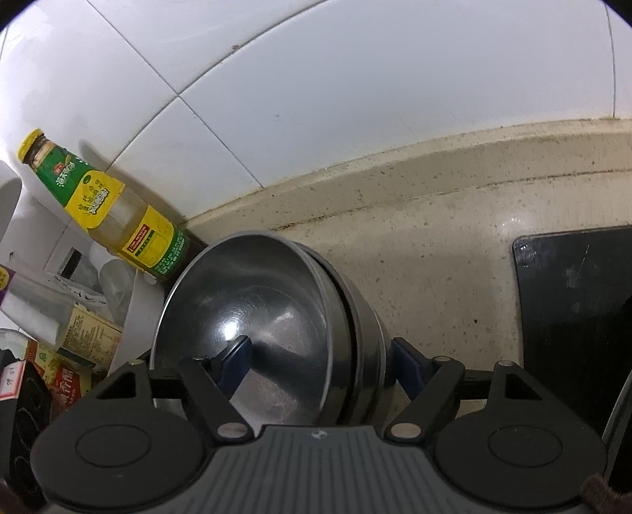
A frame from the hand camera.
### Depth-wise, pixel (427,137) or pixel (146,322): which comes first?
It's pixel (427,137).

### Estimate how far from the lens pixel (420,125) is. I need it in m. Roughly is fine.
Maybe 0.18 meters.

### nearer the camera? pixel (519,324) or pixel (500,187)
Pixel (519,324) is closer to the camera.

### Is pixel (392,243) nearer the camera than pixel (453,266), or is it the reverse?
It's pixel (453,266).

